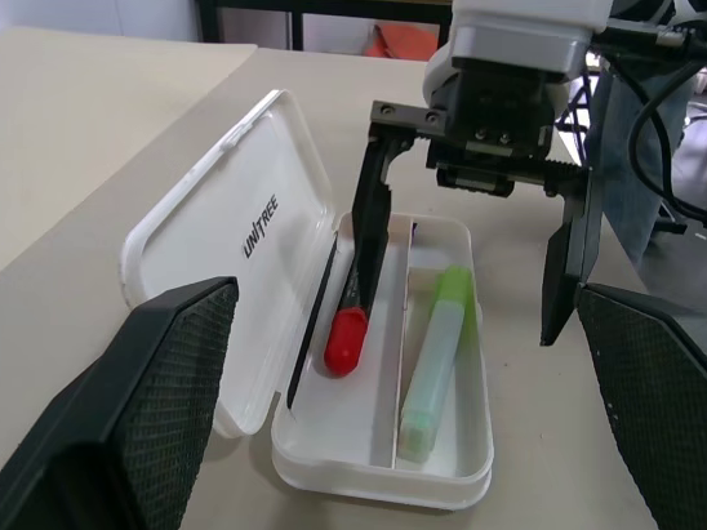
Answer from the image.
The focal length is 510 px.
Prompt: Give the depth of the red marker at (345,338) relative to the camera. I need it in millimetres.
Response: About 241 millimetres.

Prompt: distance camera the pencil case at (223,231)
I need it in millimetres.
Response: About 205 millimetres.

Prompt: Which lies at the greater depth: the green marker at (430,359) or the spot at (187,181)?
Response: The green marker at (430,359).

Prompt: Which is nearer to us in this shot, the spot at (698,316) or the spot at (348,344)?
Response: The spot at (698,316).

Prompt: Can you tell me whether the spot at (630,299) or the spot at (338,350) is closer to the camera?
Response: The spot at (630,299).

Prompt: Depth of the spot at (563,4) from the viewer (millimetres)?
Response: About 148 millimetres.

